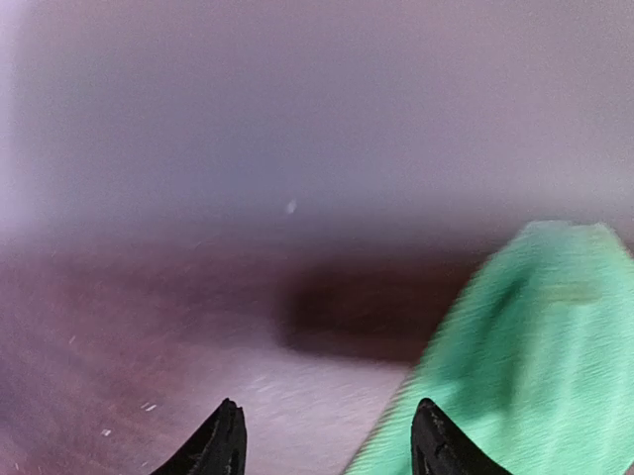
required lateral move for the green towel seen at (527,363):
right
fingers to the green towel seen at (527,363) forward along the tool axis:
1.4 cm
